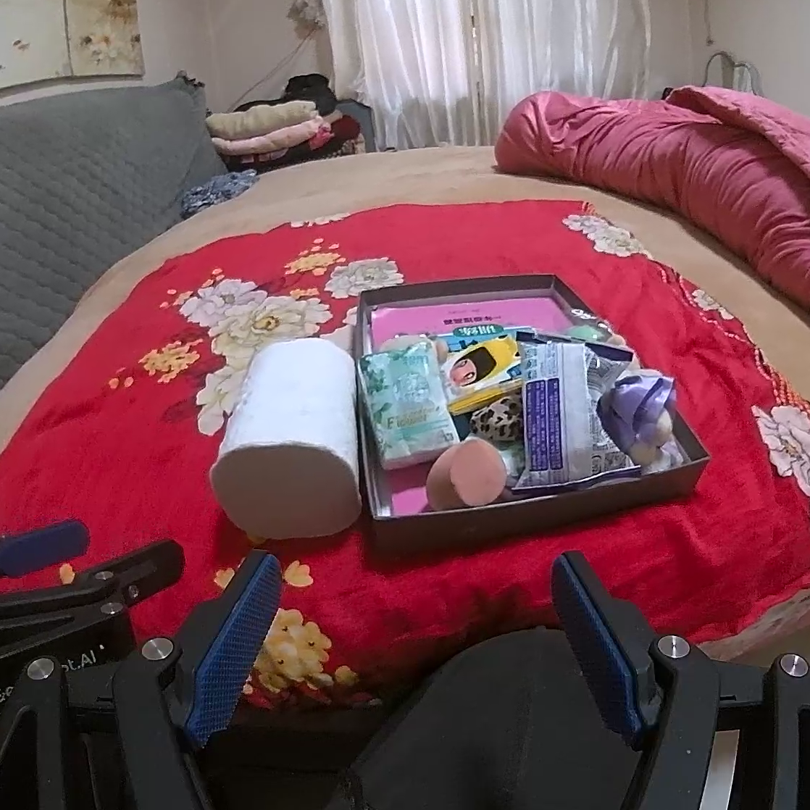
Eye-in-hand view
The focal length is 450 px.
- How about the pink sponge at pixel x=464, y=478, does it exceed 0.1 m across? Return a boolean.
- false
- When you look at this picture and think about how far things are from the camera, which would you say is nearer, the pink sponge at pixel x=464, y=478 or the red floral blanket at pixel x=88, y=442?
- the pink sponge
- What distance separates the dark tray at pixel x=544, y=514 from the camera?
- around 0.252 m
